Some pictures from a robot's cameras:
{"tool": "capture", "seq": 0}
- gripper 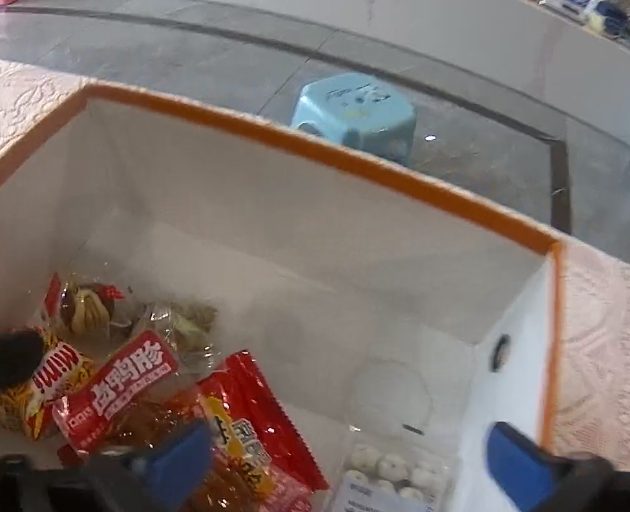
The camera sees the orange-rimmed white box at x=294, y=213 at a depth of 0.28 meters.
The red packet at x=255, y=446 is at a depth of 0.22 meters.
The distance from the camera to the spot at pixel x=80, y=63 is 1.26 meters.
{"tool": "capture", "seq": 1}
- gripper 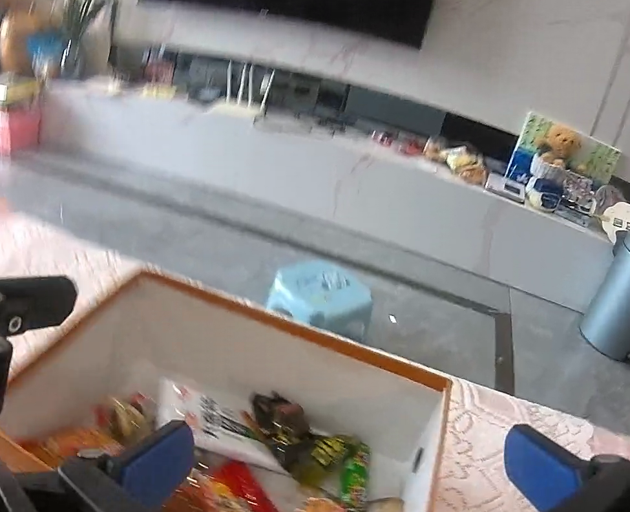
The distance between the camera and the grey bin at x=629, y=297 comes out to 1.30 meters.
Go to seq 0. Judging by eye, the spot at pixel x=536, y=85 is 1.35 meters from the camera.
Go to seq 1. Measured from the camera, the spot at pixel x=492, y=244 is 1.60 meters away.
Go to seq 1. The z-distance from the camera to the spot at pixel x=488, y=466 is 0.43 meters.
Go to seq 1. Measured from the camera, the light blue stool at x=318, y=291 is 1.12 meters away.
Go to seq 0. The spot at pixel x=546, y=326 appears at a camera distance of 0.20 meters.
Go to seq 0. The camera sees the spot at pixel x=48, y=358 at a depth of 0.22 meters.
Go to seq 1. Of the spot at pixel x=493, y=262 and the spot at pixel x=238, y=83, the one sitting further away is the spot at pixel x=238, y=83.
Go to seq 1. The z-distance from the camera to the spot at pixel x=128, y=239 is 1.47 meters.
